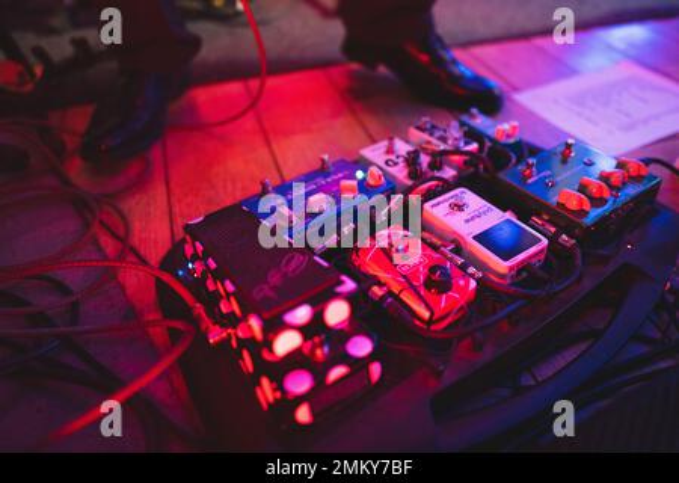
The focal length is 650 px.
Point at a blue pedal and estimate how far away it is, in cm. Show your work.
Pixel: (323, 193)
Opposite edges: (245, 209), (388, 178)
Span in the image = sqrt((388 - 245)^2 + (209 - 178)^2) = 146 px
Real span ≈ 15.3 cm
Distance = focal length * real span / span in the image = 650 * 15.3 / 146 = 68.1 cm
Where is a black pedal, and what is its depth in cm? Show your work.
Pixel: (281, 317)
Opposite edges: (201, 219), (347, 400)
Span in the image = sqrt((347 - 201)^2 + (400 - 219)^2) = 233 px
Real span ≈ 19.6 cm
Distance = focal length * real span / span in the image = 650 * 19.6 / 233 = 54.7 cm
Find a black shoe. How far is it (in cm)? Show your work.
Pixel: (430, 73)
Opposite edges: (346, 39), (501, 101)
Span in the image = sqrt((501 - 346)^2 + (101 - 39)^2) = 167 px
Real span ≈ 28.3 cm
Distance = focal length * real span / span in the image = 650 * 28.3 / 167 = 110.1 cm
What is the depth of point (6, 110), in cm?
99.1
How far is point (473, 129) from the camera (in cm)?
82.2
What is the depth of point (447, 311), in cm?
57.9
